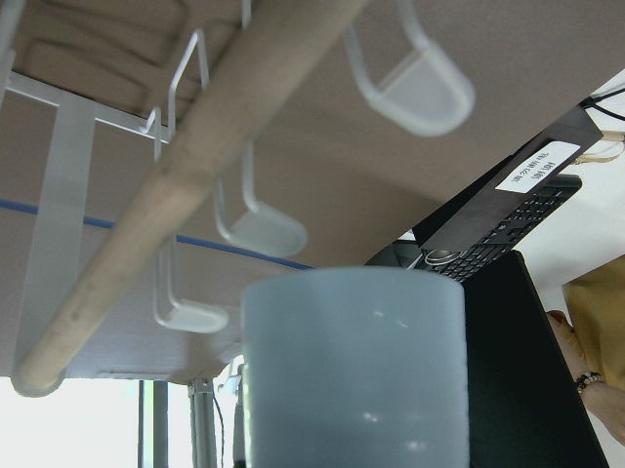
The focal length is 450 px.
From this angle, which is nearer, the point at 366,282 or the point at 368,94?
the point at 366,282

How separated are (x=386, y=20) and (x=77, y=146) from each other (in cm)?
19.2

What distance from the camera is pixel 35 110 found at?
0.274 meters

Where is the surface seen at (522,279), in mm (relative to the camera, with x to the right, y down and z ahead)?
(222, 50, 479)

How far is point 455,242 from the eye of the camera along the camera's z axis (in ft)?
1.974

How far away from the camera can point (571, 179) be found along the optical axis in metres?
0.632

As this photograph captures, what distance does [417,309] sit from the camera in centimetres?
13.0

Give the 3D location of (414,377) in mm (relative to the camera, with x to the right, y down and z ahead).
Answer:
(28, 41, 126)

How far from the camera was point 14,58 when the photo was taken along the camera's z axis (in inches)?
9.58

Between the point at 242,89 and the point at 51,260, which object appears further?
the point at 51,260

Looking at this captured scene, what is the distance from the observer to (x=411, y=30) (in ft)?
0.902

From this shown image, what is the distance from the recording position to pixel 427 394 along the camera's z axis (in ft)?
0.415

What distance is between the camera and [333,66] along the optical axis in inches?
11.36

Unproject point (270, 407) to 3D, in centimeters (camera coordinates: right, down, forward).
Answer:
(-1.3, 5.1, 13.3)

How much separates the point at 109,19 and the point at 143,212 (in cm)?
18.5

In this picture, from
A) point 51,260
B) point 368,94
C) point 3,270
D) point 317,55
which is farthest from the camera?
point 3,270

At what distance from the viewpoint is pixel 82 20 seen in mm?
235

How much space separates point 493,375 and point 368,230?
21.4cm

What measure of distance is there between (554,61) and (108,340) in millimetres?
566

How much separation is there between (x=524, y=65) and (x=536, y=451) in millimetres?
355

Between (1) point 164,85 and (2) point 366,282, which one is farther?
(1) point 164,85

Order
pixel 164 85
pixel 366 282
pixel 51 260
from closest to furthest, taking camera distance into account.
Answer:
pixel 366 282 → pixel 51 260 → pixel 164 85

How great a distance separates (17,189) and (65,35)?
14.2 cm
